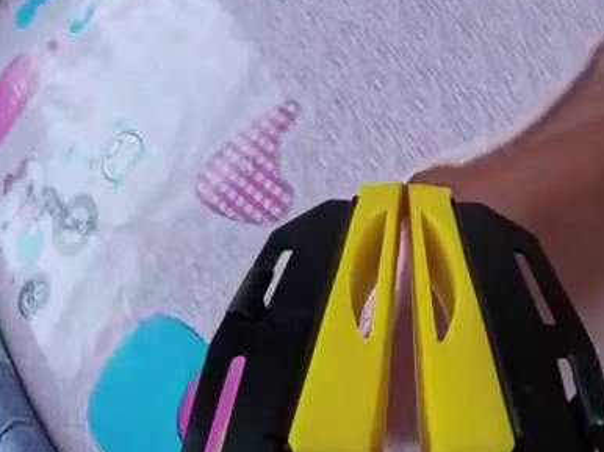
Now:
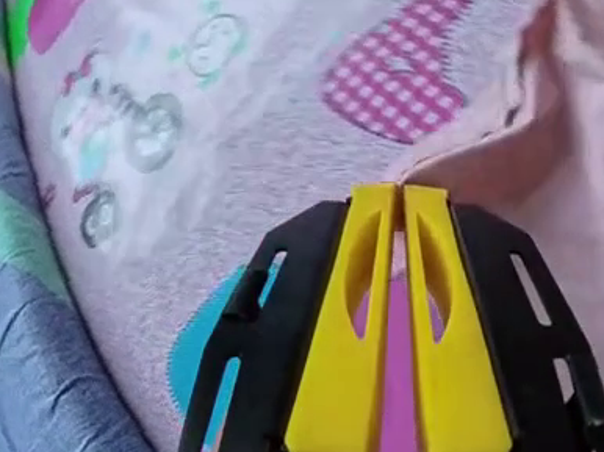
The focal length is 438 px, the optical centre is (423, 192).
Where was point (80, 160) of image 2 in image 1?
[17, 250]
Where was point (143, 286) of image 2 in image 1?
[68, 352]
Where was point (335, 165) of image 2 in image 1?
[204, 243]
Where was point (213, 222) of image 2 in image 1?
[120, 292]
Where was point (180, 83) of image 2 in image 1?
[96, 187]
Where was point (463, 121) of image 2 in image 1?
[290, 204]
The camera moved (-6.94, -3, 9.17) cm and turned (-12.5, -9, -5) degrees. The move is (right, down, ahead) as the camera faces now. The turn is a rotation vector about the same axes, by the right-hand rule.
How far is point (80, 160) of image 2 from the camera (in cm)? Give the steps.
In image 1: (17, 250)
Lens distortion: too large to triangulate
Depth ≈ 31.6 cm
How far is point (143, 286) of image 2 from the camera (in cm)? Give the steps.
In image 1: (68, 352)
Lens distortion: too large to triangulate
Depth ≈ 28.1 cm
